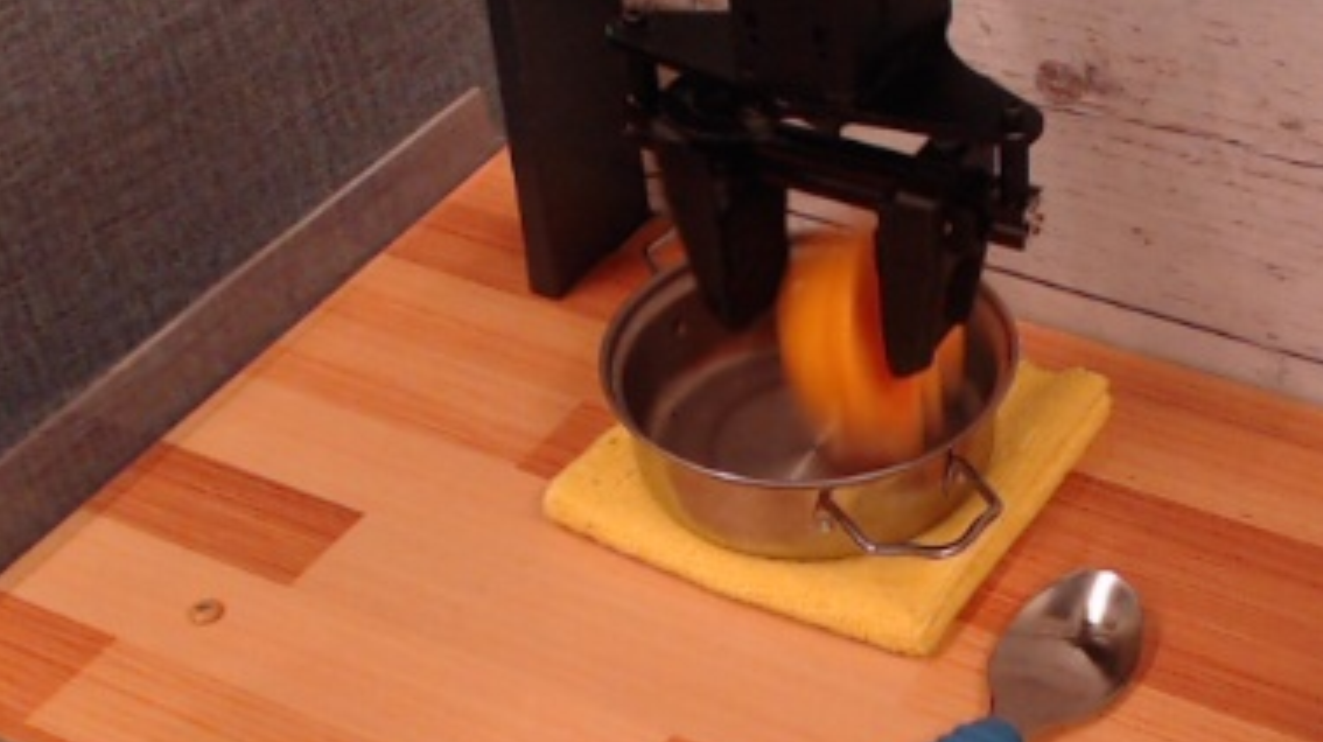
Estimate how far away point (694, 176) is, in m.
0.471
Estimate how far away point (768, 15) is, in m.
0.435
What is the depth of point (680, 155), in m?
0.469
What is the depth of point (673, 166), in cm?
47.2
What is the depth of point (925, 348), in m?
0.475
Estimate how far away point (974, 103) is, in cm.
44.3
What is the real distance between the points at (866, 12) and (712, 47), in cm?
4.4
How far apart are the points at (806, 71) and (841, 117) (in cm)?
1.2
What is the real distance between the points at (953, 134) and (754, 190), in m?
0.071
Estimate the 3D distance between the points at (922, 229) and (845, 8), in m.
0.048
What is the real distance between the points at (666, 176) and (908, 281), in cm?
6.2
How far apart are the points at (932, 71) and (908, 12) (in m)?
0.014
